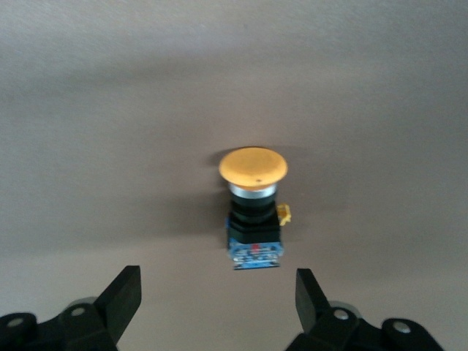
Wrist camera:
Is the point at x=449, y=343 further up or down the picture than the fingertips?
The point at x=449, y=343 is further down in the picture.

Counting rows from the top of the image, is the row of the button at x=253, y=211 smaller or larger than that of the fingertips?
The row number is smaller for the button at x=253, y=211.

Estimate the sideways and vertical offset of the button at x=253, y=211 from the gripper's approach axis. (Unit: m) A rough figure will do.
Move 0.02 m to the right and 0.04 m up.

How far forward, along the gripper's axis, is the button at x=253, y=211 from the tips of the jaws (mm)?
About 12 mm.

